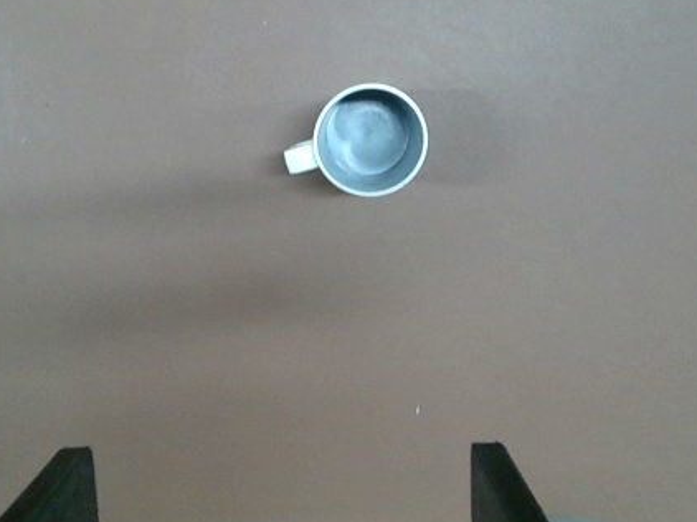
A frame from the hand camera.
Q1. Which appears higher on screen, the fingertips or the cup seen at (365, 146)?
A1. The cup seen at (365, 146).

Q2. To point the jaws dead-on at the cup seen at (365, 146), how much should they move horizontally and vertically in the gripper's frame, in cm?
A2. 5 cm to the right, 8 cm up.

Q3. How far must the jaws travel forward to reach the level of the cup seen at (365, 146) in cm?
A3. 41 cm.

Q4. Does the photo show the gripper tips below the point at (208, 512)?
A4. No.

